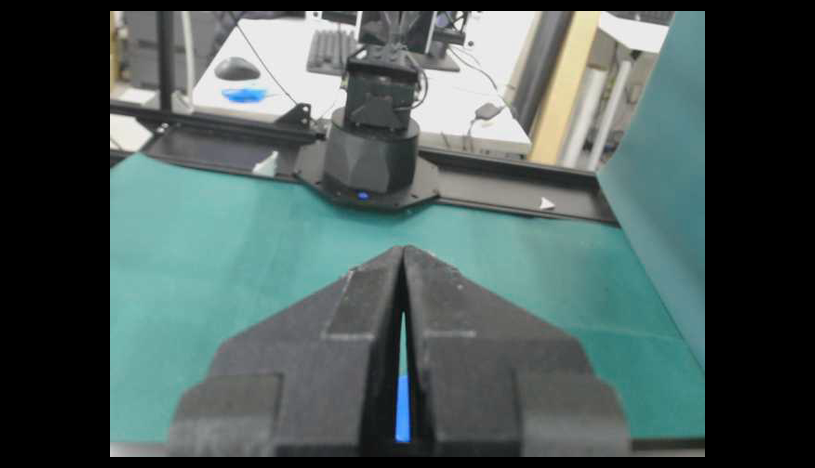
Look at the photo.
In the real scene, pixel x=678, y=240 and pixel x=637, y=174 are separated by 13.7 cm, point to point.
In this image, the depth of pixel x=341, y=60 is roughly 129.1 cm.
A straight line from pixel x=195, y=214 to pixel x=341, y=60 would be 71.3 cm long.
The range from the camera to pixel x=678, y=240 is 68.0 cm.
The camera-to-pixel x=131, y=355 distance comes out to 48.5 cm.
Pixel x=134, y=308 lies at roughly 53.2 cm from the camera.
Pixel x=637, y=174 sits 78.5 cm from the camera.
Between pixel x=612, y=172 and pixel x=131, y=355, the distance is 67.0 cm.
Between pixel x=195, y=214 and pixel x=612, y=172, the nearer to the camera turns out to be pixel x=195, y=214.
